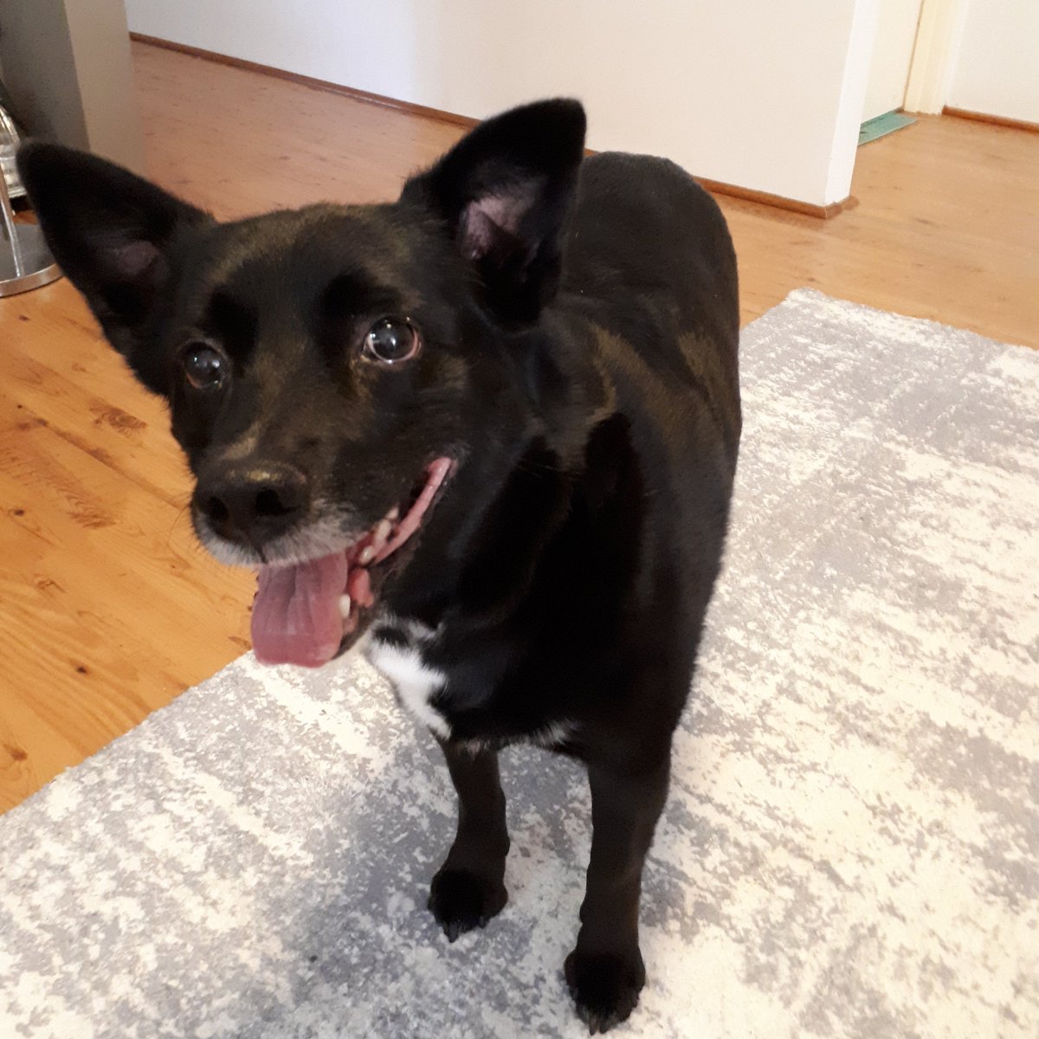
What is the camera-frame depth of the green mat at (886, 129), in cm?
443.0
